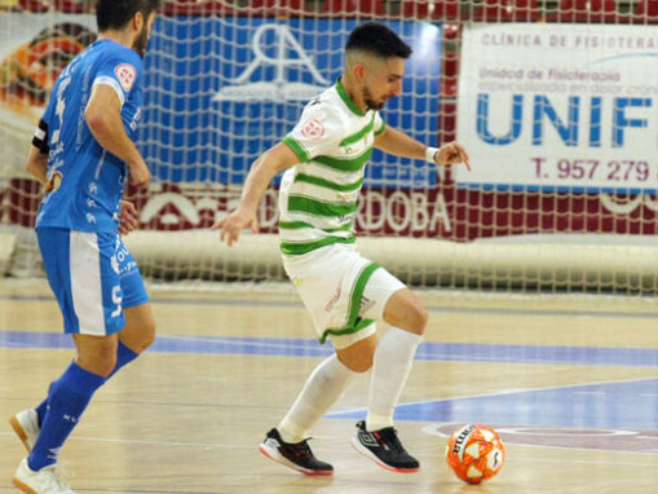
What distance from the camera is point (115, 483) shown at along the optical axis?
33.5 feet

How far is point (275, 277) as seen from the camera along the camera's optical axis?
32528 millimetres

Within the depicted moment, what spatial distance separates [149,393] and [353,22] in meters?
17.2

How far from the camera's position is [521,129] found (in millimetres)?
31388

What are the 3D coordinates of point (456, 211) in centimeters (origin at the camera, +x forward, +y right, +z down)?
(3248, 139, -39)

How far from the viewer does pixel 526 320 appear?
87.1 feet

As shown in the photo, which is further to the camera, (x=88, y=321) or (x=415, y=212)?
(x=415, y=212)

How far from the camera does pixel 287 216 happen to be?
1150cm

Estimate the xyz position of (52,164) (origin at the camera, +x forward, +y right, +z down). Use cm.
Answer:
(987, -91, -27)

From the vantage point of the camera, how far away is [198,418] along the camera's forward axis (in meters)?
13.9

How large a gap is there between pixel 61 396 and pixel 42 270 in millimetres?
24911

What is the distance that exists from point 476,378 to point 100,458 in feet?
20.9

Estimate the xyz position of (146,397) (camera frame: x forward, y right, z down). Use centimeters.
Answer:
(1538, -94, 78)

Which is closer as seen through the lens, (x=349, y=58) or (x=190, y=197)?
(x=349, y=58)

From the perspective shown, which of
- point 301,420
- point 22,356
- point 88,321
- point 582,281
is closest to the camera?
point 88,321

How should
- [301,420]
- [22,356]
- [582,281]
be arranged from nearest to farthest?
1. [301,420]
2. [22,356]
3. [582,281]

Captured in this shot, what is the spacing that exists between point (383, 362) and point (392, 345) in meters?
0.08

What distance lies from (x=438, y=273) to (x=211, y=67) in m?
3.49

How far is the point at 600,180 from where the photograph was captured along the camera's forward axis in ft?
102

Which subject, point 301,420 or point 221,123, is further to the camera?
point 221,123

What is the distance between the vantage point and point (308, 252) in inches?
449

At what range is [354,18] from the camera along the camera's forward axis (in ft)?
107

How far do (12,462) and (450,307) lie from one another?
60.6ft
